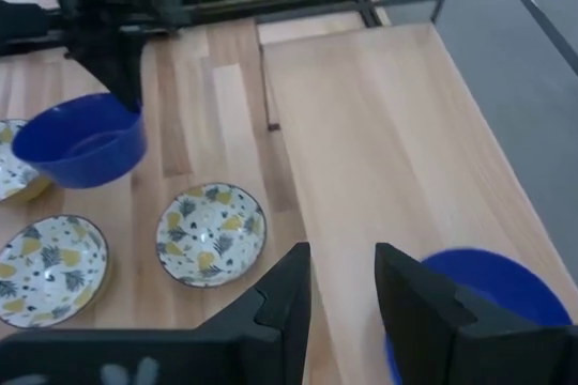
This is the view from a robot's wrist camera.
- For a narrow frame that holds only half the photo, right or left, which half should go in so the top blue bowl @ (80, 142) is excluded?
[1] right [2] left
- 1
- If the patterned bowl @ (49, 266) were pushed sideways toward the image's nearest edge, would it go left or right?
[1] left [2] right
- 1
